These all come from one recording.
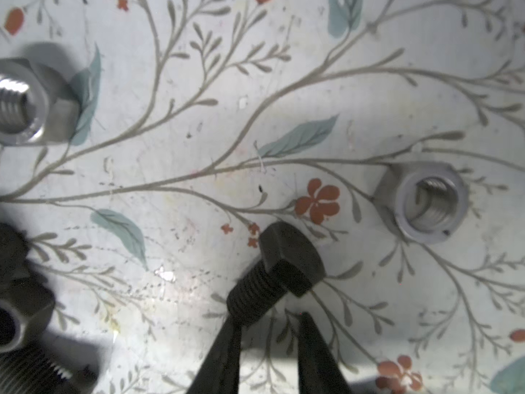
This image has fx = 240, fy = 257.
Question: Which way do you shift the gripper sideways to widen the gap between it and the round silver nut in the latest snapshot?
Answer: Right.

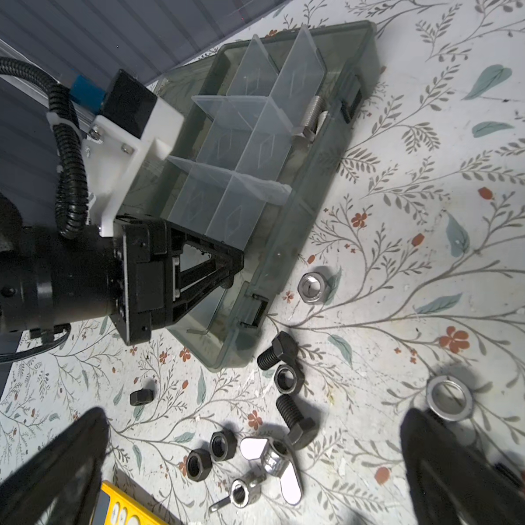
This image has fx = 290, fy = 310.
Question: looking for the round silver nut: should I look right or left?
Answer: Right.

